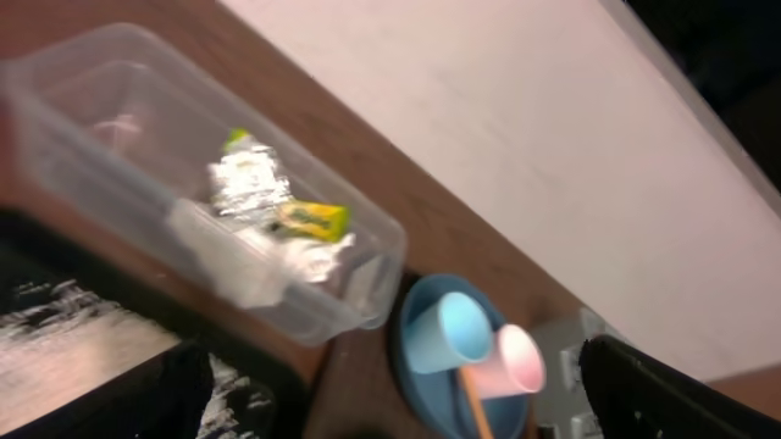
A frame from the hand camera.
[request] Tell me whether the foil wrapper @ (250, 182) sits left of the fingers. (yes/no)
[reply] yes
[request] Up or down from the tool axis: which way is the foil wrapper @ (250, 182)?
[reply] down
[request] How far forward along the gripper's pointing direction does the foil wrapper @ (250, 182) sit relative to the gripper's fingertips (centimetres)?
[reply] 28.6
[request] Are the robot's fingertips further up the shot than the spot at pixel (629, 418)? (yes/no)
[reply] yes
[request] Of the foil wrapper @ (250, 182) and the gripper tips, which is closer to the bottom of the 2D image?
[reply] the gripper tips
